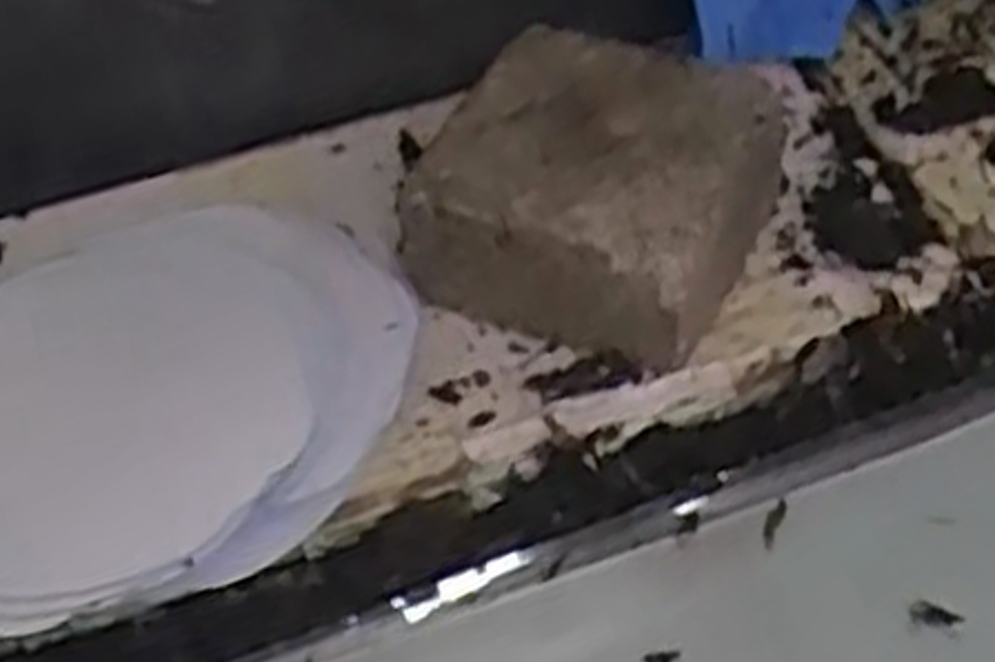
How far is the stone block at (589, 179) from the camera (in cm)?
55.1
